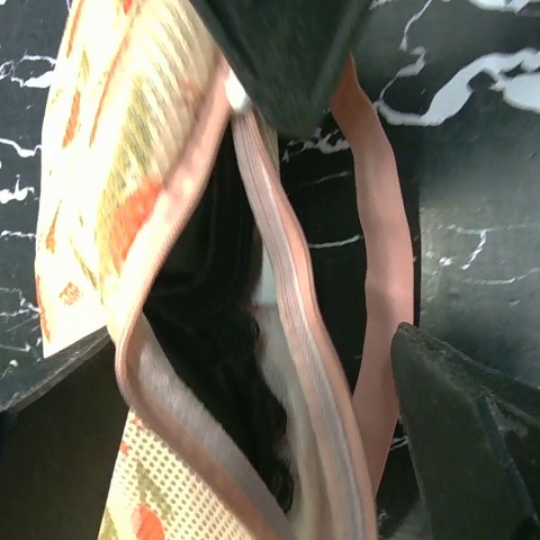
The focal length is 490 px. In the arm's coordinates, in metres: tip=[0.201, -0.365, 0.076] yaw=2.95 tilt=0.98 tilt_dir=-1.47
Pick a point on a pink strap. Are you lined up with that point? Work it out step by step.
Pink strap: at (388, 286)
Going straight down, the gripper lands at: (326, 324)
Gap right in the picture ≈ 0.027 m
Gap up in the picture ≈ 0.017 m
Picture right, in the arm's axes = (cos(yaw), sin(yaw)) = (cos(2.95), sin(2.95)) = (-0.982, 0.190)
Picture up, in the arm's axes = (-sin(yaw), cos(yaw)) = (-0.190, -0.982)
Move = gap right · picture right + gap up · picture up = 0.027 · (-0.982, 0.190) + 0.017 · (-0.190, -0.982) = (-0.030, -0.012) m
New position = tip + move = (0.201, -0.365) + (-0.030, -0.012) = (0.171, -0.377) m
Length of the move = √((-0.030)² + (-0.012)²) = 0.032 m
Lined up (within 0.02 m)? 0.032 ≥ 0.02, so no
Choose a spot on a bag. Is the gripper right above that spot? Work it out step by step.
Bag: at (146, 92)
Going straight down, the gripper lands at: (326, 324)
Gap right in the picture ≈ -0.011 m
Gap up in the picture ≈ 0.062 m
Picture right, in the arm's axes = (cos(yaw), sin(yaw)) = (cos(2.95), sin(2.95)) = (-0.982, 0.190)
Picture up, in the arm's axes = (-sin(yaw), cos(yaw)) = (-0.190, -0.982)
Move = gap right · picture right + gap up · picture up = -0.011 · (-0.982, 0.190) + 0.062 · (-0.190, -0.982) = (-0.001, -0.063) m
New position = tip + move = (0.201, -0.365) + (-0.001, -0.063) = (0.200, -0.428) m
Length of the move = √((-0.001)² + (-0.063)²) = 0.063 m
Lined up (within 0.02 m)? 0.063 ≥ 0.02, so no
